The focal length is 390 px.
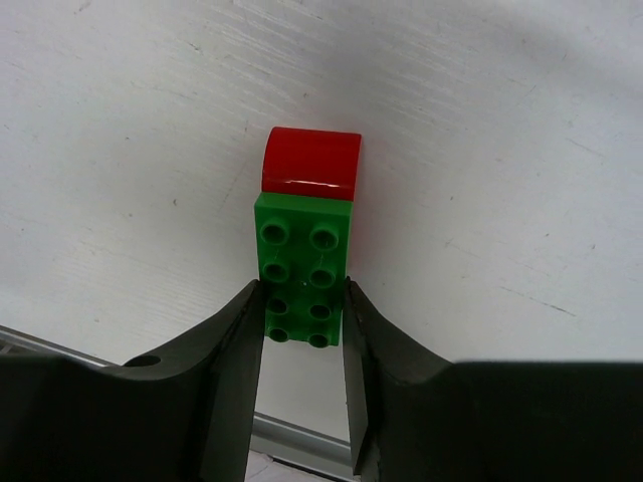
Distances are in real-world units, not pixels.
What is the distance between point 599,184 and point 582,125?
0.02 meters

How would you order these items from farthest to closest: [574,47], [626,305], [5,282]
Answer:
[5,282] > [626,305] > [574,47]

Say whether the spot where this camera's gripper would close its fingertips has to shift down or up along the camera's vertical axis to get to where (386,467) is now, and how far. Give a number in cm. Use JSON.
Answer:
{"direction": "down", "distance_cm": 2.3}

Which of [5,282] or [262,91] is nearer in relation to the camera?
[262,91]

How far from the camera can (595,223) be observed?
0.15 m

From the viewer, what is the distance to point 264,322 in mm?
146

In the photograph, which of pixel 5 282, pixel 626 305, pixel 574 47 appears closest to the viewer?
pixel 574 47

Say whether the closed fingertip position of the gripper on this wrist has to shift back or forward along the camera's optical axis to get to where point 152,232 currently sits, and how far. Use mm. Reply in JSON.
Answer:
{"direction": "forward", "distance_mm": 25}

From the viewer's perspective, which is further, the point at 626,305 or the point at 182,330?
the point at 182,330

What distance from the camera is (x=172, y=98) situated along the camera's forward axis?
0.14m

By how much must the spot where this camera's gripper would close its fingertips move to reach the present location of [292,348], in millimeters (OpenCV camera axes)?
(-9, 38, 60)

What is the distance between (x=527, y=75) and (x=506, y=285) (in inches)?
3.37

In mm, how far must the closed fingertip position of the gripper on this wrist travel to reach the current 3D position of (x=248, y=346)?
40

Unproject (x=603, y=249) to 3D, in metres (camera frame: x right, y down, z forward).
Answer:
(0.110, 0.001, 0.152)

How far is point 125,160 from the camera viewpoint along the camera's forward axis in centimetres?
15.5

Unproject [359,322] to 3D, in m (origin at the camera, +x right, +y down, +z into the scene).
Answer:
(0.010, 0.020, 0.103)

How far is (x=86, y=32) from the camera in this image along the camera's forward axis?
129 mm

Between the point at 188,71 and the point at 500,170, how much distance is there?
113 mm

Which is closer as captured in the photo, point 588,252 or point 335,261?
point 335,261

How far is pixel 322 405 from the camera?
0.24 meters

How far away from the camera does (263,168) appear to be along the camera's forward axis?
12.5 centimetres

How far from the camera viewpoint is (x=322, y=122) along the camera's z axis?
0.14 meters

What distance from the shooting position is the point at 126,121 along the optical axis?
145mm

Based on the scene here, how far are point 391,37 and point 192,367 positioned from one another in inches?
4.23

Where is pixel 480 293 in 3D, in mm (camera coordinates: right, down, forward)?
(70, 20, 172)

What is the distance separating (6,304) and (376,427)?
240 mm

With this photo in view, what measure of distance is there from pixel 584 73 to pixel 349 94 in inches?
2.81
